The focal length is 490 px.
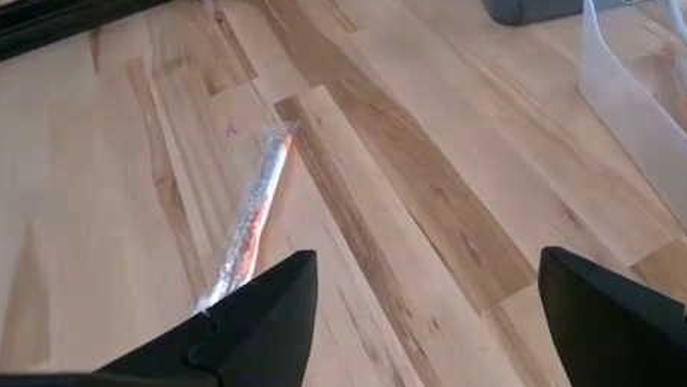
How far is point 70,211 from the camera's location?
0.368 m

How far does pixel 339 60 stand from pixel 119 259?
0.228 metres

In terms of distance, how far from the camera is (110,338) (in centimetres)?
29.8

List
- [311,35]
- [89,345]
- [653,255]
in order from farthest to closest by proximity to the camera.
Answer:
[311,35] > [89,345] > [653,255]

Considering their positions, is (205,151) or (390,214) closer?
(390,214)

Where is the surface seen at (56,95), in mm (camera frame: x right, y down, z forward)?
(-257, -89, 460)

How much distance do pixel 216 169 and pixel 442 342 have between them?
0.206 metres

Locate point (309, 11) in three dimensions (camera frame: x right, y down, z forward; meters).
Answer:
(-0.032, -0.176, 0.470)

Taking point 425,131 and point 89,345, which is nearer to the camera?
point 89,345

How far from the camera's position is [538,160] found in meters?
0.315

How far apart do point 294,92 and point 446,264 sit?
19.9cm

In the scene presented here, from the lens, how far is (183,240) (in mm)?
332

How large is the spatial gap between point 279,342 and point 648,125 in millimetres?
275

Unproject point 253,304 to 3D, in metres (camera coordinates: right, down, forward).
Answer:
(-0.014, 0.017, 0.078)

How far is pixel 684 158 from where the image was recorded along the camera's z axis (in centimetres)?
24.8

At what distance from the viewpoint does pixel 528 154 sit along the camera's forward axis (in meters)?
0.319

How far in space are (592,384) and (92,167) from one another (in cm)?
39.3

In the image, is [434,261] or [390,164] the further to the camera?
[390,164]

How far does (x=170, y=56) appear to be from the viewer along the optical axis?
465mm

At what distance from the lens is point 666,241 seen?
262 millimetres

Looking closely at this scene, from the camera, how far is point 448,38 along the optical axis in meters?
0.409

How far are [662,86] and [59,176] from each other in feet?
1.492

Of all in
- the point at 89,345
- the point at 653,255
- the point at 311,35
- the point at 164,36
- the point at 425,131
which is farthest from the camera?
the point at 164,36
